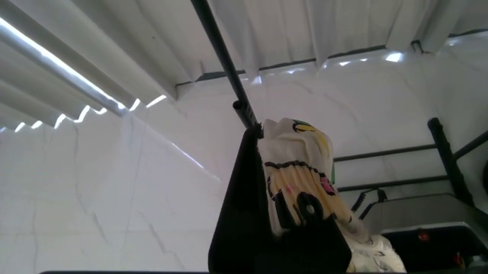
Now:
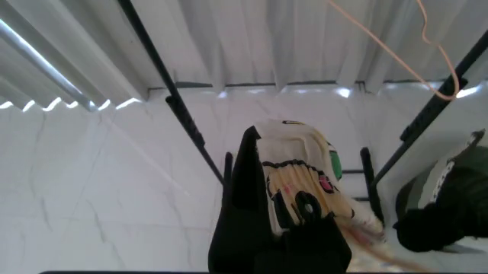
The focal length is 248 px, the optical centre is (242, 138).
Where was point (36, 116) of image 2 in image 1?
[68, 129]
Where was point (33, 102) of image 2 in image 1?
[63, 116]
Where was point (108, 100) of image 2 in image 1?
[137, 99]
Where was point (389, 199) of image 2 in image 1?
[475, 176]
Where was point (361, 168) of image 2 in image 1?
[432, 143]
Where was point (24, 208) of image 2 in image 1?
[79, 225]
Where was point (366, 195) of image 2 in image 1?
[444, 174]
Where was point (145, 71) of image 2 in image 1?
[170, 66]
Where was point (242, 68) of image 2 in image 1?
[276, 47]
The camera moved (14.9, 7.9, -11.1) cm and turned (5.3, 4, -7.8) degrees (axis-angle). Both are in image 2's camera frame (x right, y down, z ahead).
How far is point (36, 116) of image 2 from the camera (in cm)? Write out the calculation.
Match in image 1: (68, 129)
Lens distortion: too large to triangulate
Depth ≈ 177.2 cm
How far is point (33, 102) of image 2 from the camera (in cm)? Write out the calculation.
Match in image 1: (63, 116)
Lens distortion: too large to triangulate
Depth ≈ 182.4 cm
